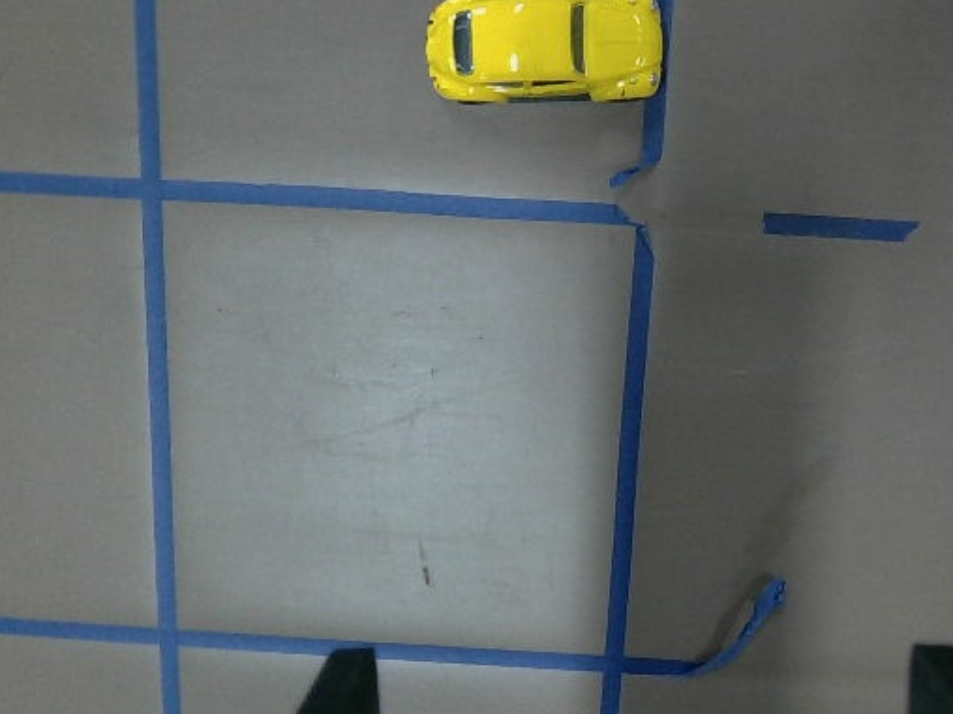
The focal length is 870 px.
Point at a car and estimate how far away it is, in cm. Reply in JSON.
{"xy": [528, 47], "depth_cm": 37.4}
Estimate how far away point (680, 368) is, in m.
0.436
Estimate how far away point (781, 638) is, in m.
0.464
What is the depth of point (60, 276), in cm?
43.2
